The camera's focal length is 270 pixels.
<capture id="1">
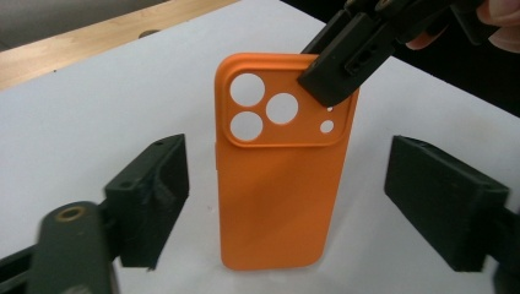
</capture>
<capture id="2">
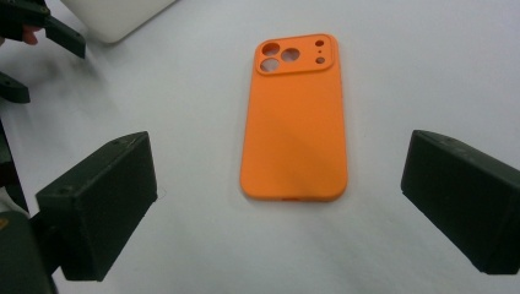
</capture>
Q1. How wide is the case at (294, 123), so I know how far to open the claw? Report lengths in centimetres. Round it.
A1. 7 centimeters

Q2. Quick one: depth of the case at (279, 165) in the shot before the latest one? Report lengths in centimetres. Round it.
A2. 15 centimeters

